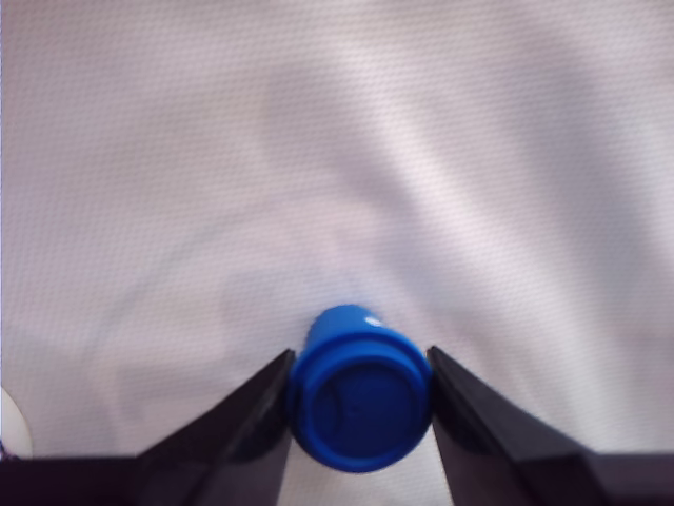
Q: Teleop here, how wide is the blue coffee capsule at [359, 406] so I can set the jaws? In centimetres, please. A rough figure will do.
A: 3
Q: the blue coffee capsule at [359, 406] or the white-clothed worktop at [337, 159] nearer to camera
A: blue coffee capsule
